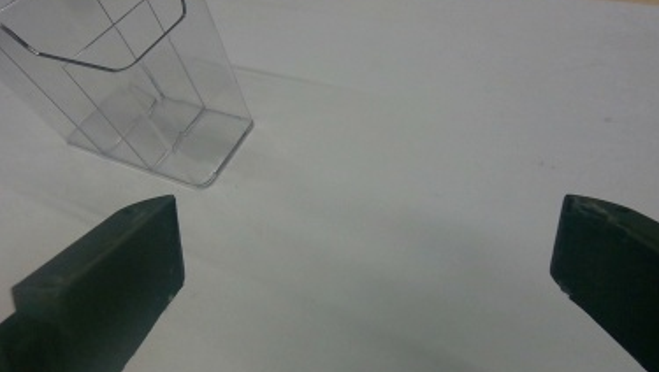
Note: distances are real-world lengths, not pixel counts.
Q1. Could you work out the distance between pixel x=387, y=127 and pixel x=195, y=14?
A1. 121 millimeters

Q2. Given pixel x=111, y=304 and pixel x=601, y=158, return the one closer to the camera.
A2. pixel x=111, y=304

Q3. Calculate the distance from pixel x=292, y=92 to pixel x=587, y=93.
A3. 185 millimeters

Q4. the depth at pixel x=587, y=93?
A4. 229 millimeters

